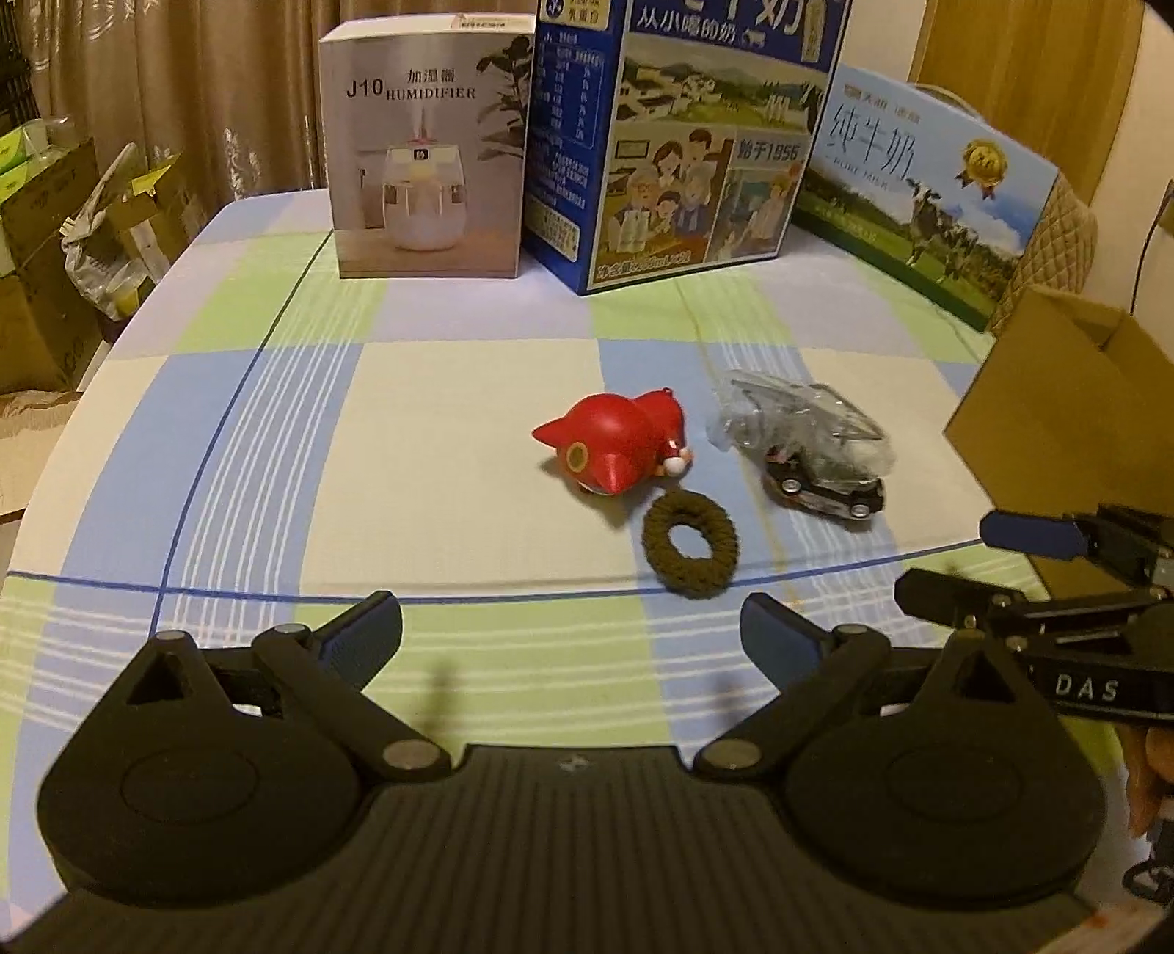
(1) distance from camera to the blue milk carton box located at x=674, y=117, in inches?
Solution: 11.5 in
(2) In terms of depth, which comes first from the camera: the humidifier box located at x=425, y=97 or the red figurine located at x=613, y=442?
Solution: the red figurine
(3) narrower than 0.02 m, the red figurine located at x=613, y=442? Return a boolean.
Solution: false
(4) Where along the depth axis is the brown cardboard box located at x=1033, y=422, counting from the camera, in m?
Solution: 0.241 m
